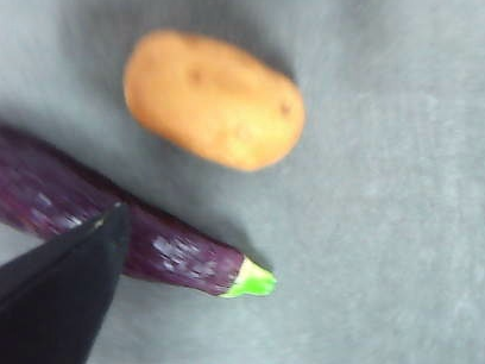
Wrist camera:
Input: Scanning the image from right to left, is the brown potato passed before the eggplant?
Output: yes
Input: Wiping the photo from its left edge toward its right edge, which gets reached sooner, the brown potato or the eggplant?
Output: the eggplant
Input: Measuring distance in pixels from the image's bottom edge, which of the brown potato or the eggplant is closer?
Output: the eggplant
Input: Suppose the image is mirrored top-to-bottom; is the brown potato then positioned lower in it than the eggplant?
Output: yes
